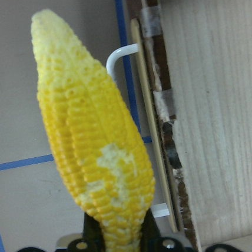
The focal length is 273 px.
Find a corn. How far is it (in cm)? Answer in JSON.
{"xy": [95, 158], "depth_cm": 11.9}
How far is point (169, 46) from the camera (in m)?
0.270
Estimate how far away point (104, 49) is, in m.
0.391
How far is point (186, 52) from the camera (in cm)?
27.1
